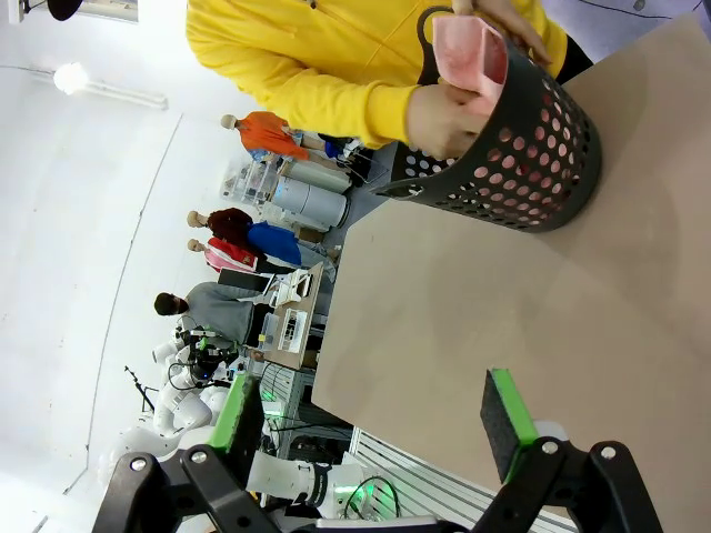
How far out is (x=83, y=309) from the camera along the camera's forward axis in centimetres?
360.6

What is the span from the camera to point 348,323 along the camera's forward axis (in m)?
1.113

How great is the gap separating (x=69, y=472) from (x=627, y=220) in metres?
5.076

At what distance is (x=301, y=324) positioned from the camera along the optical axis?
85.77 inches

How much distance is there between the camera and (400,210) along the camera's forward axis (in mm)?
991

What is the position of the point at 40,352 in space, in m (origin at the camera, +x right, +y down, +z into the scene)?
(-3.423, 0.844, 3.335)

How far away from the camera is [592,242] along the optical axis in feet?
1.404

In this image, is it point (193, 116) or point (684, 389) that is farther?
point (193, 116)

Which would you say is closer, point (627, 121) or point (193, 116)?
point (627, 121)

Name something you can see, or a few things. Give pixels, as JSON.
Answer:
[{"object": "pink towel", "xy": [466, 50]}]

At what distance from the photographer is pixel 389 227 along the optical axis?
103.1cm

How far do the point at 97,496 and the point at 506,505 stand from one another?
5005 millimetres

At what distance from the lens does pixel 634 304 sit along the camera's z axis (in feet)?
1.152

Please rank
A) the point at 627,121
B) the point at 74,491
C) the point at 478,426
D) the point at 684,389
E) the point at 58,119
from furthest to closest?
1. the point at 58,119
2. the point at 74,491
3. the point at 478,426
4. the point at 627,121
5. the point at 684,389

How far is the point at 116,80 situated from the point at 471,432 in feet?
16.164

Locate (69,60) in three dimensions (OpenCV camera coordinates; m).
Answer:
(-3.215, -2.389, 3.200)

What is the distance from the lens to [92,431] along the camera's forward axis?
346.9 centimetres

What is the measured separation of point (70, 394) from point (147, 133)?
3060 millimetres
